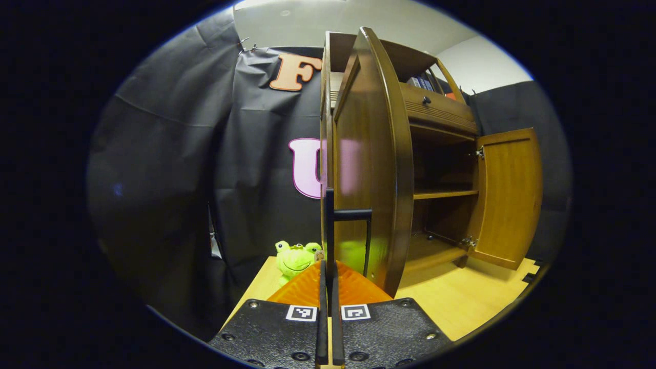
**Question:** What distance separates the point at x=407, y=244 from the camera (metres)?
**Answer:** 0.103 m

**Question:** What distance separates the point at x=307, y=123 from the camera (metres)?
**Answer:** 0.700 m

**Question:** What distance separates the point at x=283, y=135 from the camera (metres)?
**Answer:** 0.670 m

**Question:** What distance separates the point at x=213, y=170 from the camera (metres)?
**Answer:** 0.456 m

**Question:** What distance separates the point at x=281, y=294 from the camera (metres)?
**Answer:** 0.075 m

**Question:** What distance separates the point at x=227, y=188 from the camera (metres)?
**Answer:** 0.499 m

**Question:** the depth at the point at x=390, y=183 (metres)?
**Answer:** 0.107 m

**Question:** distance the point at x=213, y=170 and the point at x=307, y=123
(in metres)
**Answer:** 0.468 m

